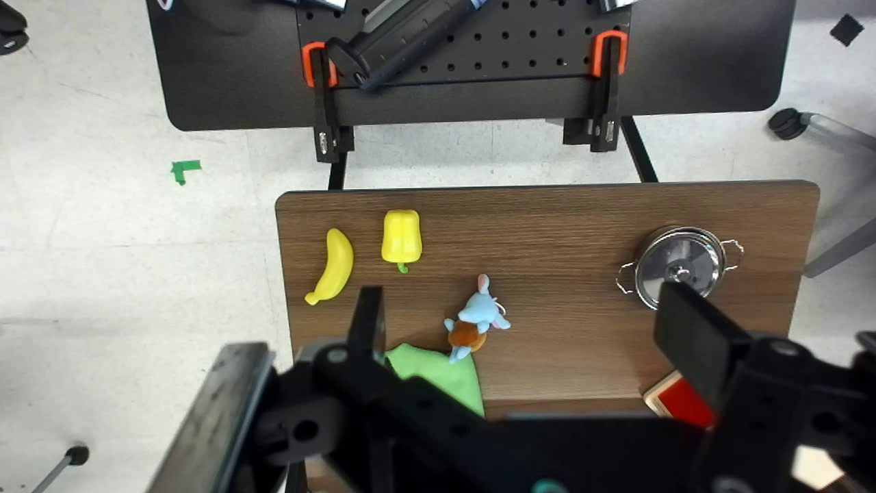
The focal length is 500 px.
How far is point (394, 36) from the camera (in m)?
0.440
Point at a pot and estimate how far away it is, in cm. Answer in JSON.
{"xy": [679, 252], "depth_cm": 55.6}
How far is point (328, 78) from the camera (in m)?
0.471
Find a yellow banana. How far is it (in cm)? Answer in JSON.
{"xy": [339, 262], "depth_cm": 57.0}
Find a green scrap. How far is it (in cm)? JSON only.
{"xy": [183, 165], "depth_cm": 125.5}
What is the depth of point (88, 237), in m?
1.325
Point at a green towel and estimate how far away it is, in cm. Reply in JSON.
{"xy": [415, 361], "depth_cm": 61.9}
